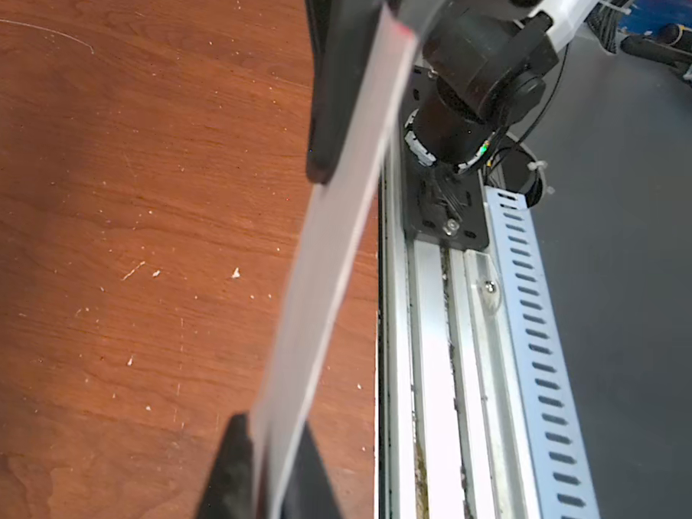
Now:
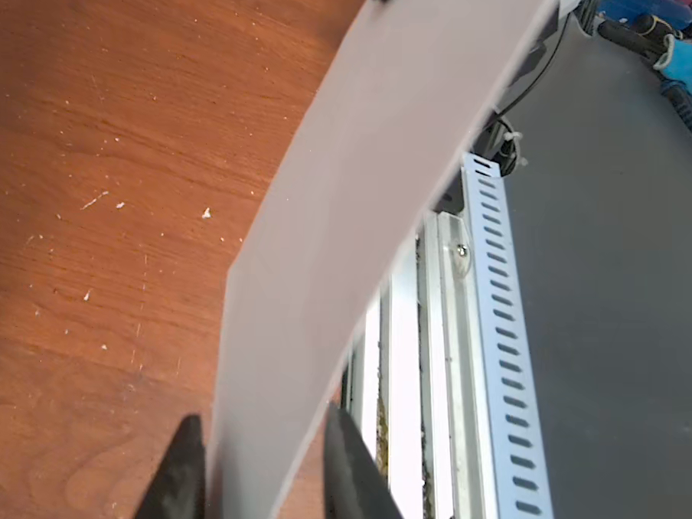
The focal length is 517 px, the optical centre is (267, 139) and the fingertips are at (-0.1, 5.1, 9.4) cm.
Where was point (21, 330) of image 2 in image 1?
[74, 397]
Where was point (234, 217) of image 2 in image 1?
[262, 275]
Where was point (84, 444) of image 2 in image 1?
[135, 501]
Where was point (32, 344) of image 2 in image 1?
[84, 410]
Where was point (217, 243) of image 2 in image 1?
[247, 301]
